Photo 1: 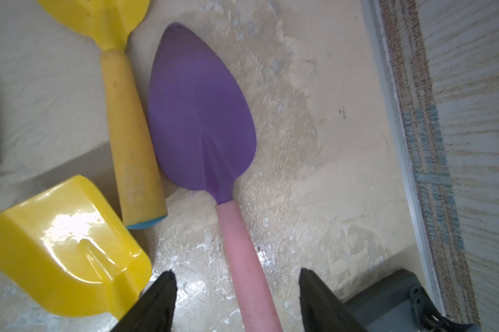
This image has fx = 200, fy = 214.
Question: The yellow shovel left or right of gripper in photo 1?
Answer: left

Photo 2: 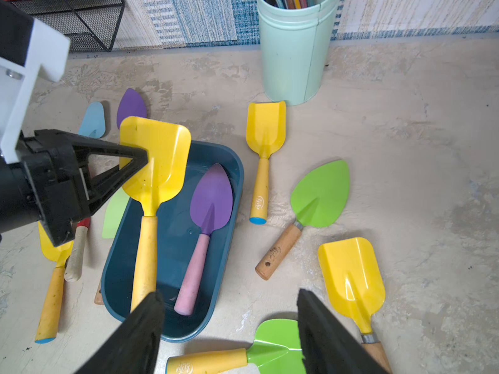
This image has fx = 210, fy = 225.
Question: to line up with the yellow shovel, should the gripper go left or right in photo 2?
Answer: left

